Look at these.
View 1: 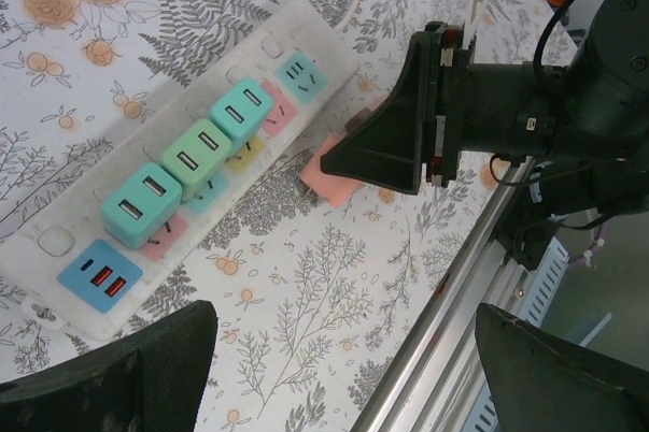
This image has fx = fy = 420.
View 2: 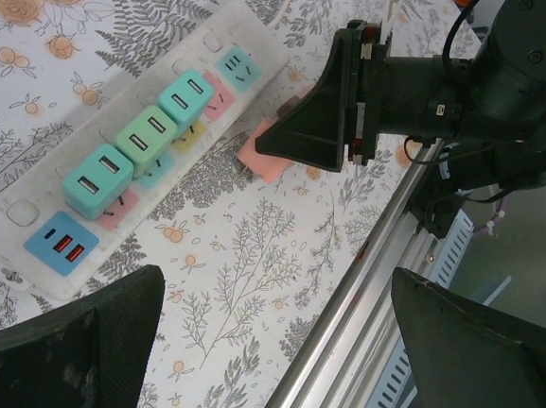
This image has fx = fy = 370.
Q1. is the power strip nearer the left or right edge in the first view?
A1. left

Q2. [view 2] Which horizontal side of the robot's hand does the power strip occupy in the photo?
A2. left

